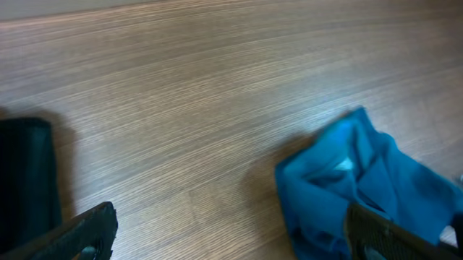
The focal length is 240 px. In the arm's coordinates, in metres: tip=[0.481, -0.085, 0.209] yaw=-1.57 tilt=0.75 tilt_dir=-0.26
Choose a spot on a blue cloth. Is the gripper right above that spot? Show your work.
Blue cloth: pixel (352, 169)
Going straight down, the gripper lands at: (190, 198)
Gap right in the image ≈ 0.245 m
Gap up in the image ≈ 0.044 m
Image right, in the arm's axes = (cos(yaw), sin(yaw)) = (cos(-1.57), sin(-1.57)) = (0.001, -1.000)
Image up, in the arm's axes = (-sin(yaw), cos(yaw)) = (1.000, 0.001)
Move = gap right × image right + gap up × image up = 0.245 × (0.001, -1.000) + 0.044 × (1.000, 0.001) = (0.044, -0.245) m
New position = tip + move = (0.481, -0.085) + (0.044, -0.245) = (0.525, -0.330) m
Distance to move = √(0.044² + (-0.245)²) = 0.249 m
Lined up (within 0.02 m)? 0.249 ≥ 0.02, so no
